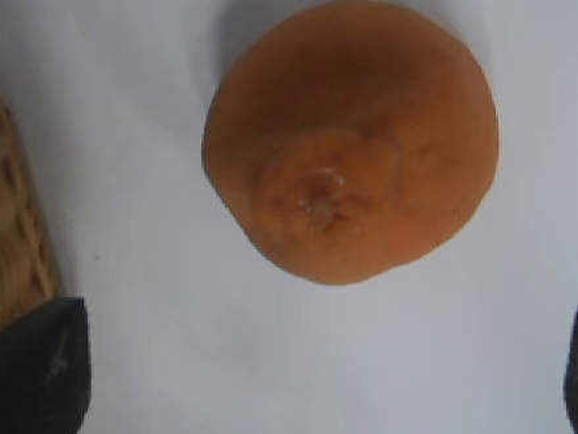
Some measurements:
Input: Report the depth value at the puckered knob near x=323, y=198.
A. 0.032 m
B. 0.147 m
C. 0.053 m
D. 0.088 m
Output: B
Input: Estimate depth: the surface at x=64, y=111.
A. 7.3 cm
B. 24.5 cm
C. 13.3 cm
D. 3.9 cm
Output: B
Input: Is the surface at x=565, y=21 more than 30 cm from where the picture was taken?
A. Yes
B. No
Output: B
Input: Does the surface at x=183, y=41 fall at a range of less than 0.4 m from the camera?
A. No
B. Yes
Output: B
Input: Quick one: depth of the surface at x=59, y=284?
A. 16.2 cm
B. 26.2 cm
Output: B
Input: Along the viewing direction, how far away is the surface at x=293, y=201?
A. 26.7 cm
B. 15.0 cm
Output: B
